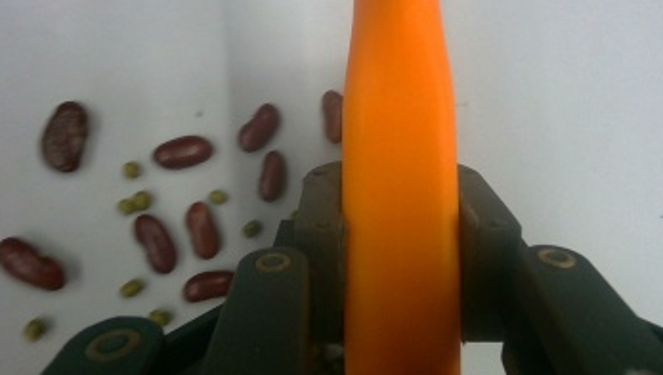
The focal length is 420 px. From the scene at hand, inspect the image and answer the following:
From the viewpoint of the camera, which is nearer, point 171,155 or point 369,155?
point 369,155

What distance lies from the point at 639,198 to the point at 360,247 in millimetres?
185

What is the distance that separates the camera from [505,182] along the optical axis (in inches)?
6.23

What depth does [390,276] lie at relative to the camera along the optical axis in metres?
0.066

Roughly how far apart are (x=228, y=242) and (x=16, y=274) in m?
0.049

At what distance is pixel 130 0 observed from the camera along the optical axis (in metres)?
0.117

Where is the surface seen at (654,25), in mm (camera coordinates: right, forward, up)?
(162, 200, 81)

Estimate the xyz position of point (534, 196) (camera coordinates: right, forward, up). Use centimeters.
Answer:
(8.2, 16.3, -0.3)

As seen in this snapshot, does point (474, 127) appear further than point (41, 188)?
Yes

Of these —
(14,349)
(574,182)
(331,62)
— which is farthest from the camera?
(574,182)

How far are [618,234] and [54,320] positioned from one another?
0.699 feet

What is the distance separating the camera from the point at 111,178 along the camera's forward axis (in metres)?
0.112

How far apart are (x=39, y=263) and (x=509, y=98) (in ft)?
0.531

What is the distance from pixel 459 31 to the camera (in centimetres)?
15.5

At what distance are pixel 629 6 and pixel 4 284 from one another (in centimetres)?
26.4

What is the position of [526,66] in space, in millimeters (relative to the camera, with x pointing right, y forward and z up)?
(80, 166, 50)

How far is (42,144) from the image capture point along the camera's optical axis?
107 mm

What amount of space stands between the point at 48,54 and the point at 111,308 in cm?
6.6

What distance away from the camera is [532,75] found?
6.59 inches

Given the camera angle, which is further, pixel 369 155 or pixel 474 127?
pixel 474 127

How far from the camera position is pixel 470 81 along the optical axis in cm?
15.6

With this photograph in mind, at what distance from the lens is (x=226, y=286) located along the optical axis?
0.118m

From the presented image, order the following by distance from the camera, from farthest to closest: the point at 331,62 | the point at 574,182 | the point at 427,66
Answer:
the point at 574,182, the point at 331,62, the point at 427,66
